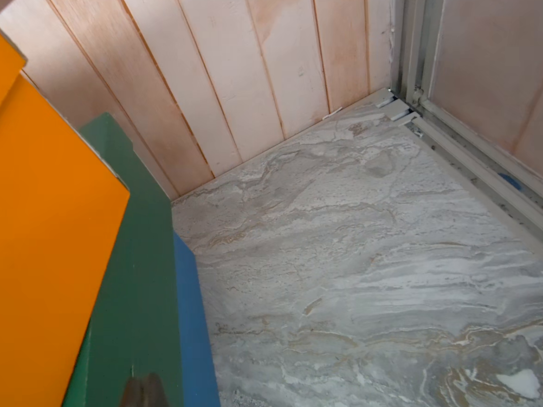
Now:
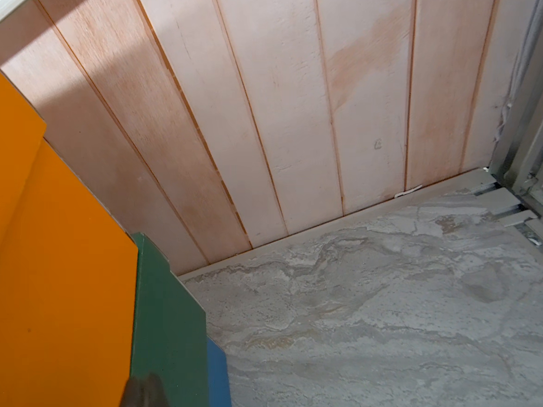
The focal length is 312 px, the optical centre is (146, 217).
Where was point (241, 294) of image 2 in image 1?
[205, 210]
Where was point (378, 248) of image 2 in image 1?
[308, 156]
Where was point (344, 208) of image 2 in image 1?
[284, 133]
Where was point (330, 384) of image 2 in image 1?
[273, 256]
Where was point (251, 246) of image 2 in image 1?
[213, 175]
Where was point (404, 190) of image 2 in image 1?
[329, 112]
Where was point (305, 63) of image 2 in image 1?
[233, 2]
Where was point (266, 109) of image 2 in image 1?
[209, 44]
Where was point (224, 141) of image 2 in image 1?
[179, 75]
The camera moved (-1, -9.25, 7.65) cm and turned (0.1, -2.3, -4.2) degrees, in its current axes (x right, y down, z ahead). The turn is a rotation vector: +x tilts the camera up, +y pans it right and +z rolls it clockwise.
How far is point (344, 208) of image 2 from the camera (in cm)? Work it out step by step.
In image 1: (284, 133)
Lens distortion: small, but non-square pixels can throw off triangulation
Estimated depth: about 39.3 cm
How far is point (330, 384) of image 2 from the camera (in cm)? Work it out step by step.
In image 1: (273, 256)
Lens distortion: small, but non-square pixels can throw off triangulation
Estimated depth: about 30.2 cm
